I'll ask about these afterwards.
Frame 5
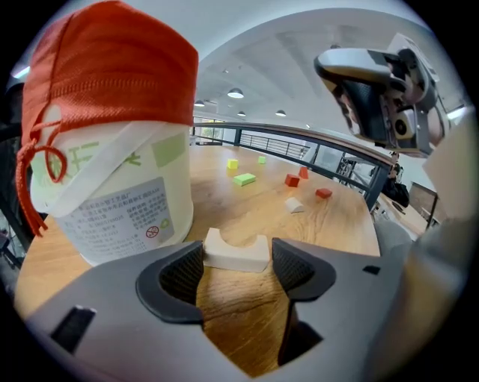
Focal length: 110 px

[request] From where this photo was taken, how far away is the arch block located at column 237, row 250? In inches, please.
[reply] Maybe 3.6 inches.
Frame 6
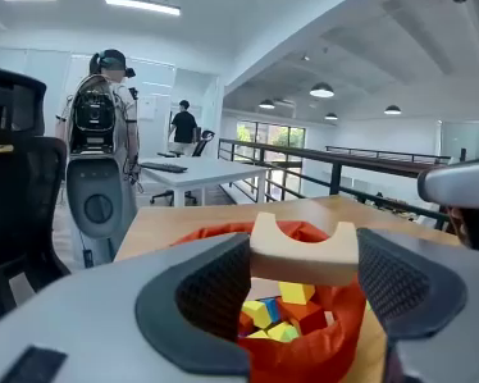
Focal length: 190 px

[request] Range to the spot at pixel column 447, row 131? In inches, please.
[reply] Estimated at 113.5 inches.
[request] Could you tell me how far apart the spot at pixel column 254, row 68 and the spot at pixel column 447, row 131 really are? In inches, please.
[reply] About 201.2 inches.
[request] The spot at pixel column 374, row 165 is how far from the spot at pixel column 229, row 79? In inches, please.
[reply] That's roughly 139.6 inches.
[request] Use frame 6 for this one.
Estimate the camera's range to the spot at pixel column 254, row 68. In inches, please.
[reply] Estimated at 99.7 inches.
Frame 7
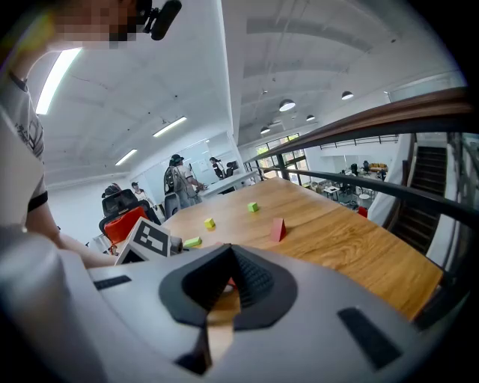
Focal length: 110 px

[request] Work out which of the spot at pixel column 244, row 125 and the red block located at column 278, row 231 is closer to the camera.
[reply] The closer one is the red block located at column 278, row 231.
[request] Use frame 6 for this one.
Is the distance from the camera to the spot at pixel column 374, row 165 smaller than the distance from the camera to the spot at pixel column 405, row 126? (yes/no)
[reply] Yes.
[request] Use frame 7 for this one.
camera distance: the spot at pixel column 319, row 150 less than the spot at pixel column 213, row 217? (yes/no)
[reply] No.
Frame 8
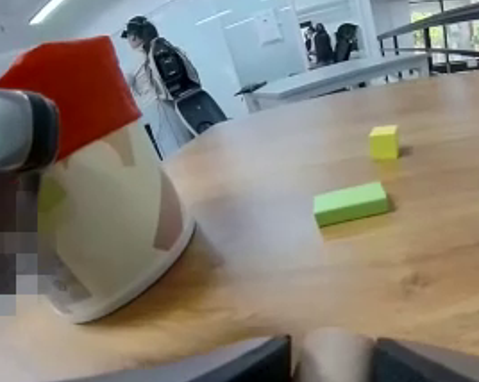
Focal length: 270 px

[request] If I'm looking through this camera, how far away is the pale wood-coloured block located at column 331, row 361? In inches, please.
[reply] That's 3.4 inches.
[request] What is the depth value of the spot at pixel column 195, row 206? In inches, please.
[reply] Looks like 14.3 inches.
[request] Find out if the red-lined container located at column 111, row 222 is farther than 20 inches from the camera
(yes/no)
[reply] No.
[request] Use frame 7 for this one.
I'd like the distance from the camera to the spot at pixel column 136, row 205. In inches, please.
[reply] Looks like 34.5 inches.
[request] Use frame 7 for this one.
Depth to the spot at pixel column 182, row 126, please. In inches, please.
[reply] It's 152.2 inches away.
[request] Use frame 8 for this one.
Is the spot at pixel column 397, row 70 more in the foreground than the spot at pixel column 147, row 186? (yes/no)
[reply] No.
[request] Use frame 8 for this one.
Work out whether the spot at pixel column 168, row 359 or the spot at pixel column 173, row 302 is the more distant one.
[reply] The spot at pixel column 173, row 302 is deeper.
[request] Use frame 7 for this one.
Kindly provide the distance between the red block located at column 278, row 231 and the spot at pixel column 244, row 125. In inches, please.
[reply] Looks like 246.9 inches.
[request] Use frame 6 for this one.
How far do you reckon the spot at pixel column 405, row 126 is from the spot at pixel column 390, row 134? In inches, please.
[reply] Somewhere around 20.1 inches.
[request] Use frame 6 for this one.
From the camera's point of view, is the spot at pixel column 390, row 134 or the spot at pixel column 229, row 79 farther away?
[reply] The spot at pixel column 390, row 134 is deeper.
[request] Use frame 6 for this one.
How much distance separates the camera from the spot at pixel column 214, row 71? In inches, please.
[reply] 143.2 inches or so.
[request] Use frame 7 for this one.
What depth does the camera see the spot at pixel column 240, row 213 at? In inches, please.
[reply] Somewhere near 19.9 inches.
